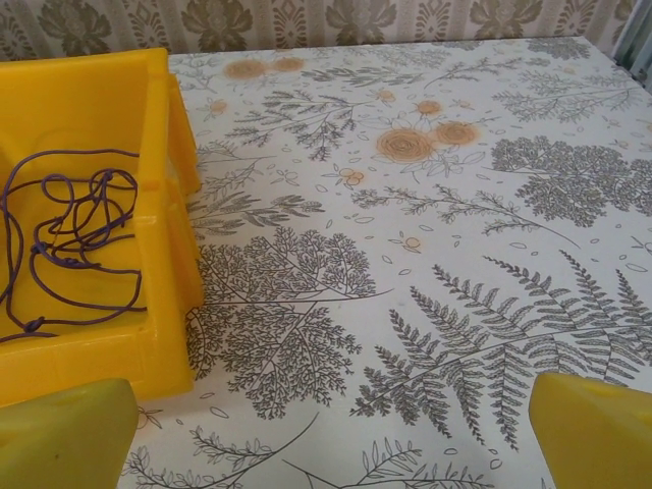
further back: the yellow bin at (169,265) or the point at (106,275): the point at (106,275)
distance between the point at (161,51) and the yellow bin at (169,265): 0.144 m
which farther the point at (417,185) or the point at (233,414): the point at (417,185)
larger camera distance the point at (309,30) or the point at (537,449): the point at (309,30)
